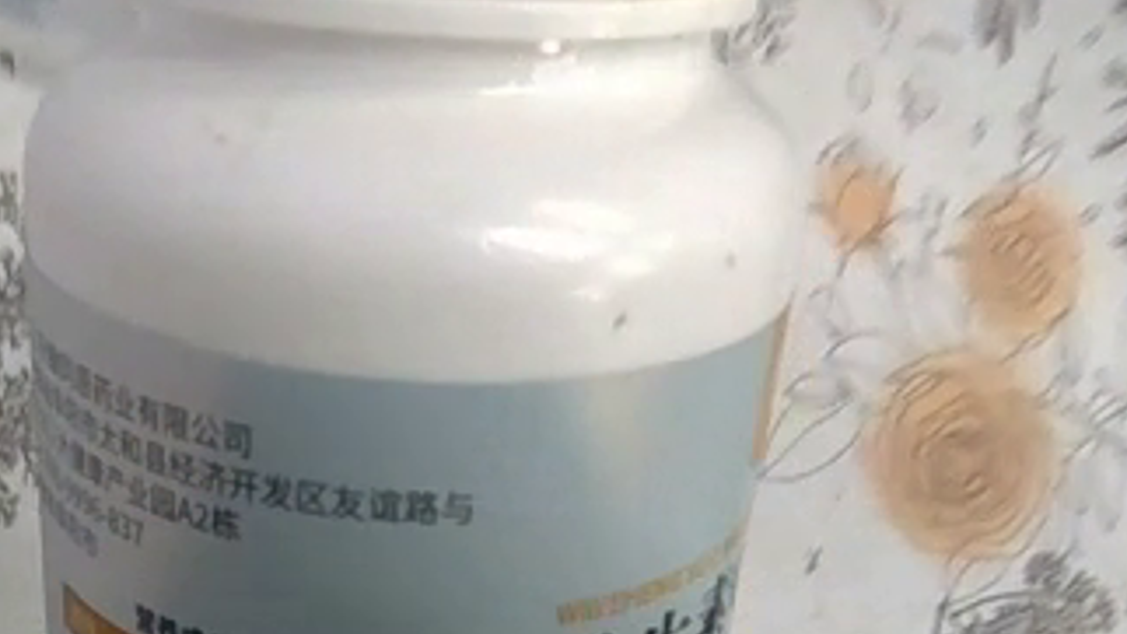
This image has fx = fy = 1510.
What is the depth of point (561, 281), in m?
0.079
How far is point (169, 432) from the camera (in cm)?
8.4
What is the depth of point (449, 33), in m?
0.077
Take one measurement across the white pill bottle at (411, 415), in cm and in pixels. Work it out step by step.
True span ~ 4.5 cm
Edge pixels: (37, 456), (771, 377)
Span in pixels = sqrt((771 - 37)**2 + (456 - 377)**2) = 738 px
